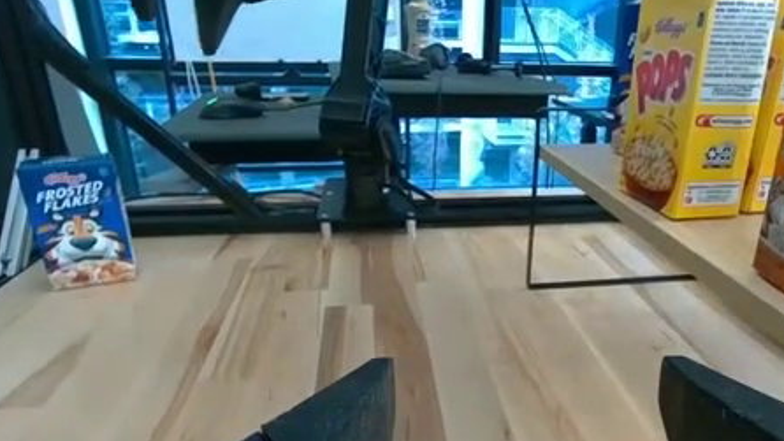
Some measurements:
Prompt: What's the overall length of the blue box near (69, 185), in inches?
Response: ~4.8 in

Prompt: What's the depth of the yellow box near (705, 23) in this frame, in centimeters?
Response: ~28.5 cm

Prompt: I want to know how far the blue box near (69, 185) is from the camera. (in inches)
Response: ~20.8 in

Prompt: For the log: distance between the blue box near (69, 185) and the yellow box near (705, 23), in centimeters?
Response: ~55.4 cm

